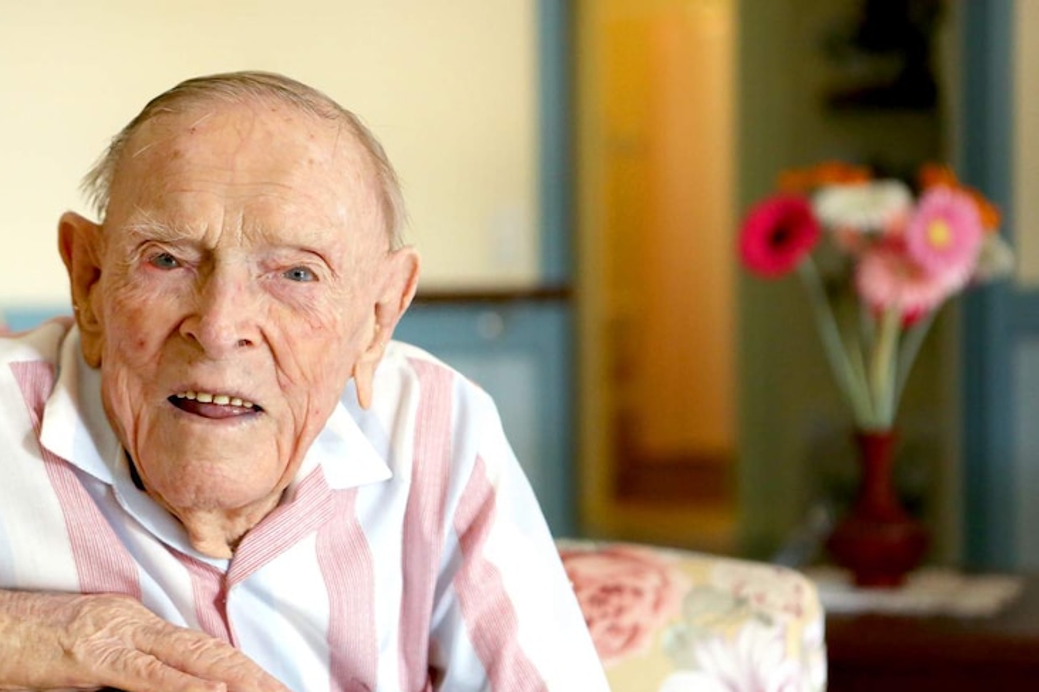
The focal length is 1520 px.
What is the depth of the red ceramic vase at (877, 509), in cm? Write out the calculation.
Endpoints: (895, 435), (855, 582)
Real size: about 26.7 cm
Size in the image = sqrt((895 - 855)^2 + (582 - 435)^2) = 152 px
Distance from the camera = focal length * real size / size in the image = 1520 * 26.7 / 152 = 267.0 cm
